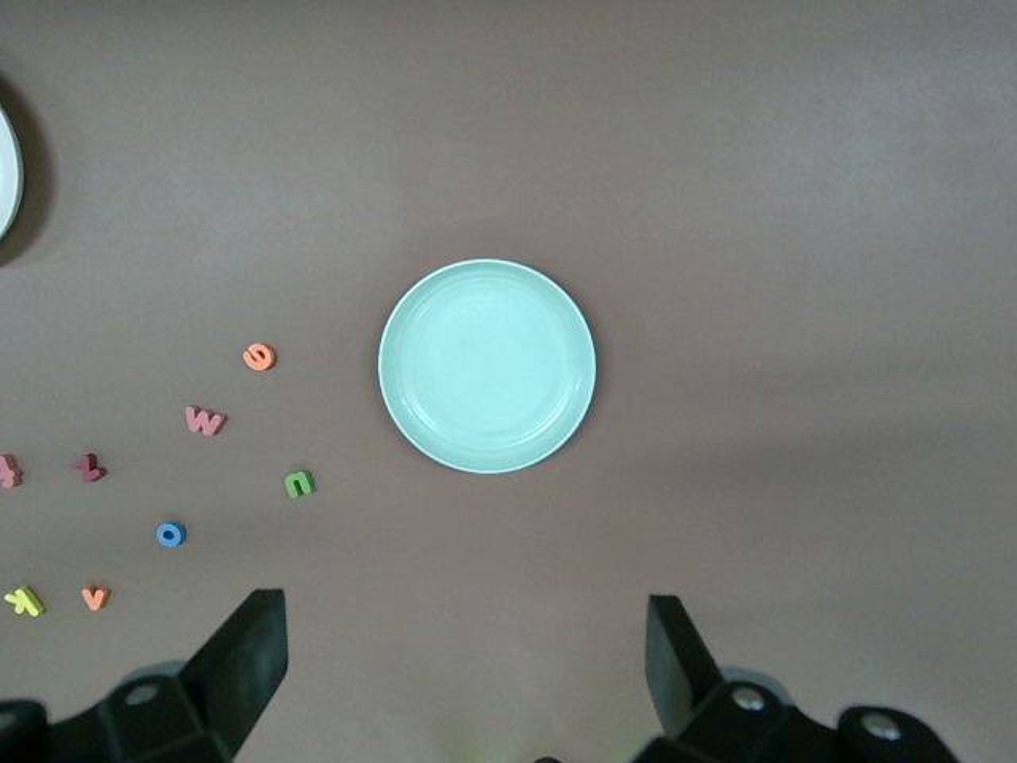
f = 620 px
The width of the plate at (485, 356) is 19.8 centimeters.
The camera is separated from the plate at (485, 356) by 57.9 centimeters.
